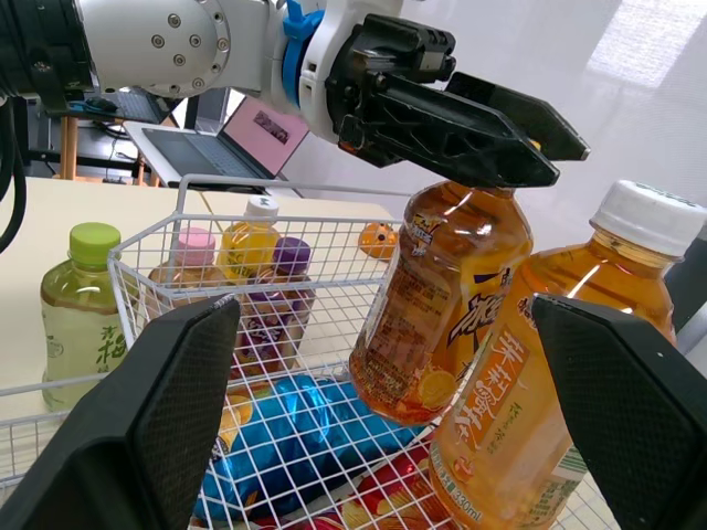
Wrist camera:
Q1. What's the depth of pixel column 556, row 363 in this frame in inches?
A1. Roughly 3.7 inches

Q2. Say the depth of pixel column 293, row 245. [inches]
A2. Roughly 15.9 inches

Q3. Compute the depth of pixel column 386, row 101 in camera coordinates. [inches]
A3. Roughly 7.4 inches

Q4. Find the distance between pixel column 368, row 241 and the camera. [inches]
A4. Roughly 29.2 inches

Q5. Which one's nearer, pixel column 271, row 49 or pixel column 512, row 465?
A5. Pixel column 512, row 465

